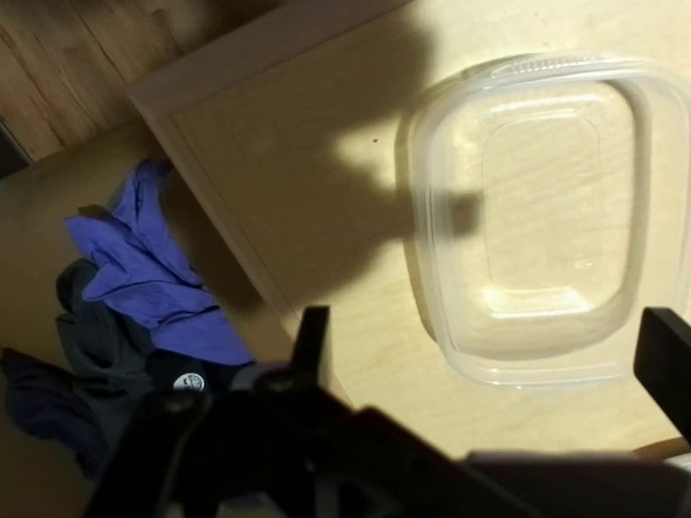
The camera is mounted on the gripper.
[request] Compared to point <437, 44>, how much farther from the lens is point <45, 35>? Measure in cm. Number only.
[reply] 78.0
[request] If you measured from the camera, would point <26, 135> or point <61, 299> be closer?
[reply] point <61, 299>
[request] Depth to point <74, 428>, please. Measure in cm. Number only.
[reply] 84.8
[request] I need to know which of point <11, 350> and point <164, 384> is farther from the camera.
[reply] point <11, 350>
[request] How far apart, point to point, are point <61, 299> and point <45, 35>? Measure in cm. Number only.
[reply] 62.5
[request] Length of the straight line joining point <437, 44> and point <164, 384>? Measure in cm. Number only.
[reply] 53.8
